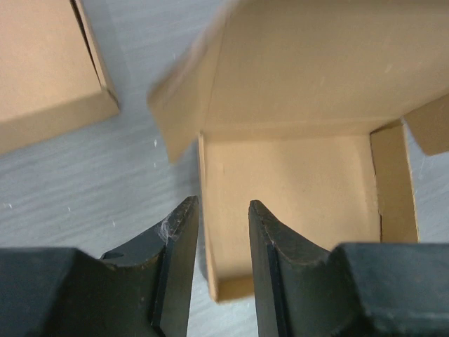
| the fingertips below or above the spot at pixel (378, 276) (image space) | Above |
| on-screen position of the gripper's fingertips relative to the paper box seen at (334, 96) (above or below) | Below |
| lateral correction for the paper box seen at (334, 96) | Right |
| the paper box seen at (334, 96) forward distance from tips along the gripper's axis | 13.6 cm |
